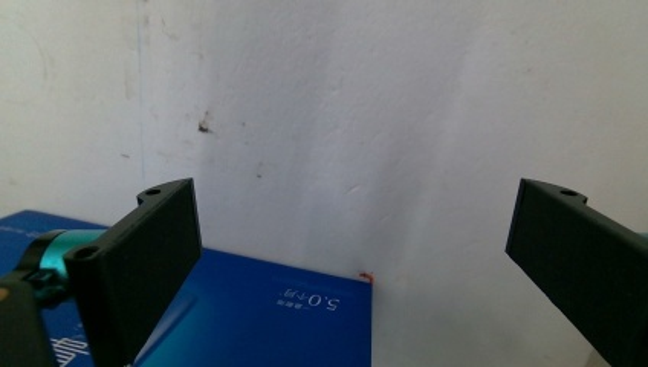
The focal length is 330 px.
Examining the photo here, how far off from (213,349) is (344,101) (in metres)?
0.135

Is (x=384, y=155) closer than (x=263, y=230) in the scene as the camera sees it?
Yes

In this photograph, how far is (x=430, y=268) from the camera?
7.72 inches

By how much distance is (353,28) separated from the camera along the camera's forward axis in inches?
6.58

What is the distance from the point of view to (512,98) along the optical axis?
0.544 feet

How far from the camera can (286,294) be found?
18.1 cm

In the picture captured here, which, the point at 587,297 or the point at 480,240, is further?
the point at 480,240

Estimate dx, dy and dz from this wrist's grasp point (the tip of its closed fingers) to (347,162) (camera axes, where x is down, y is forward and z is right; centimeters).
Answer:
(-1.8, 7.4, 0.3)

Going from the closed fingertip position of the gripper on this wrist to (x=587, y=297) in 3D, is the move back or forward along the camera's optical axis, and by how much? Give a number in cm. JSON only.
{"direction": "back", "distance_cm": 3.9}

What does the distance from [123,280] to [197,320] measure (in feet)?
0.345

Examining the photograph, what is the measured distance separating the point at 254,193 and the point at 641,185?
0.679ft

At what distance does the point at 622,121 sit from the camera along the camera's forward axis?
16.2 centimetres

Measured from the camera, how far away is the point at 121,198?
21.2 cm

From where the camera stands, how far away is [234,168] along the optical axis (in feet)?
0.644

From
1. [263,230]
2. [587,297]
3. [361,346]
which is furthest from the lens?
[263,230]

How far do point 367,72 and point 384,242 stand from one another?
0.096m

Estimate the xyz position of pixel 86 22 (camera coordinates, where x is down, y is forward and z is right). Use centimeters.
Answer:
(-9.0, 18.5, -13.3)

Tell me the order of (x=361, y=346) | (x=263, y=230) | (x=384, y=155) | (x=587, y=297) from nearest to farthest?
(x=587, y=297)
(x=361, y=346)
(x=384, y=155)
(x=263, y=230)

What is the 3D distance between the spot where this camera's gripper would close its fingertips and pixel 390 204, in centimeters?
8.2

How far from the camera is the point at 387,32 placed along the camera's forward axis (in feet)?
0.544

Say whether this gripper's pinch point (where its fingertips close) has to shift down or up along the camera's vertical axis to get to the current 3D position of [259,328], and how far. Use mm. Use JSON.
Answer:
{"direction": "down", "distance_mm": 63}

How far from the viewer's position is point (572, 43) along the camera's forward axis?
0.156 meters

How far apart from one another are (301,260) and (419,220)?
0.075 m

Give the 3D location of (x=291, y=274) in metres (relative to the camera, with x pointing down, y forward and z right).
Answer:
(0.055, 0.199, -0.019)

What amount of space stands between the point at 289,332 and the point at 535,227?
0.380 feet

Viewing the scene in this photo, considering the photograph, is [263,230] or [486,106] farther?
[263,230]

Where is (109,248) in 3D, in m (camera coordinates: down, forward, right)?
(0.012, 0.062, -0.040)
